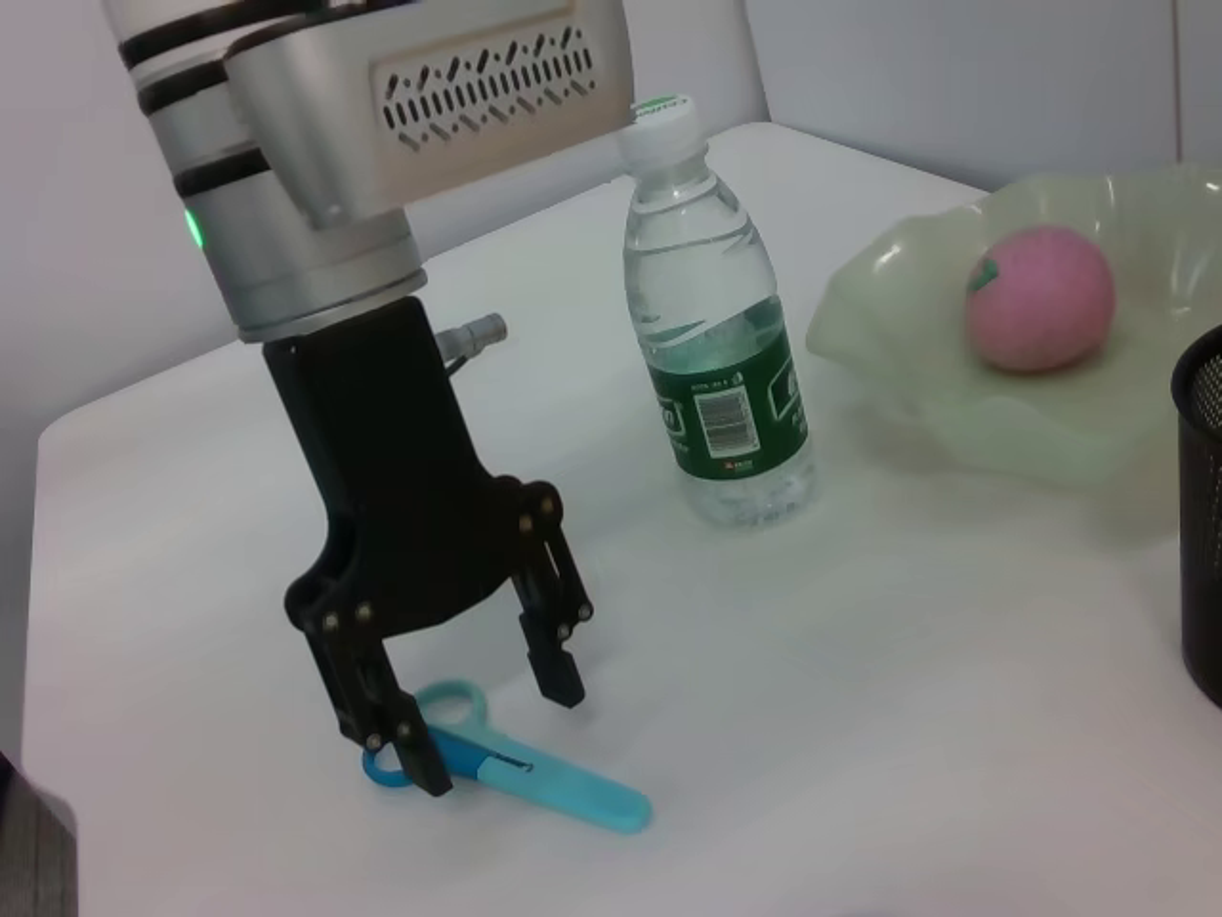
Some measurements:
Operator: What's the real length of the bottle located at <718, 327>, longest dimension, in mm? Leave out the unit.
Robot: 179
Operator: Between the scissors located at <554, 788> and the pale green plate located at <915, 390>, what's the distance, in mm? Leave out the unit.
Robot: 254
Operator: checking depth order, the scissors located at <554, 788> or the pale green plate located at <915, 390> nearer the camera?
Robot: scissors
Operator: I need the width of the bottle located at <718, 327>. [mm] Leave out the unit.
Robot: 59
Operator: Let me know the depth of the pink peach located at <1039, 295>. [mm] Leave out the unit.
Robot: 503
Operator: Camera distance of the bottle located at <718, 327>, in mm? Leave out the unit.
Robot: 447
